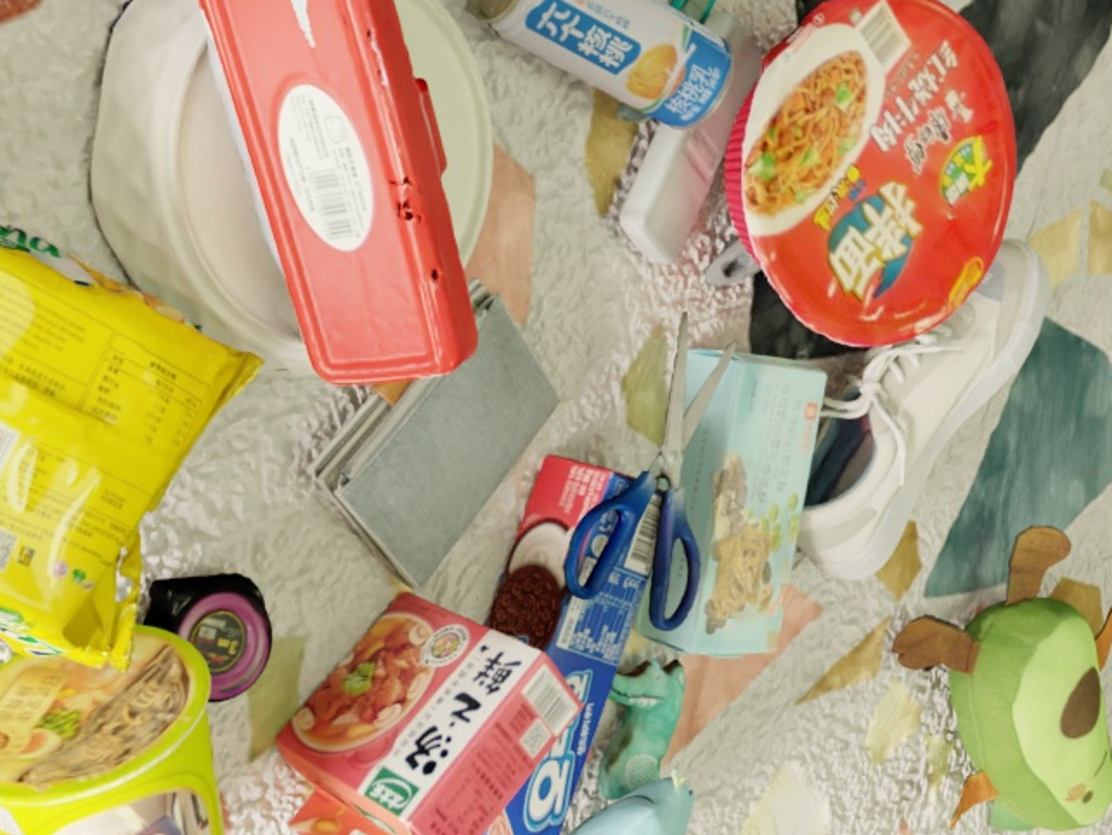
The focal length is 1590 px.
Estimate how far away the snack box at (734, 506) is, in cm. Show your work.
Edge pixels: (775, 359), (701, 654)
Real size ~ 17.6 cm
Size in pixels = sqrt((775 - 701)**2 + (654 - 359)**2) = 304 px
Depth = focal length * real size / size in pixels = 1590 * 17.6 / 304 = 92.1 cm
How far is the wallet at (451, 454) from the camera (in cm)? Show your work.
Edge pixels: (528, 345), (357, 531)
Real size ~ 12.6 cm
Size in pixels = sqrt((528 - 357)**2 + (531 - 345)**2) = 253 px
Depth = focal length * real size / size in pixels = 1590 * 12.6 / 253 = 79.2 cm
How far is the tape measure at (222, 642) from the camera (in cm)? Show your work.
Edge pixels: (142, 623), (270, 623)
Real size ~ 5.8 cm
Size in pixels = 270 - 142 = 128 px
Depth = focal length * real size / size in pixels = 1590 * 5.8 / 128 = 72.0 cm
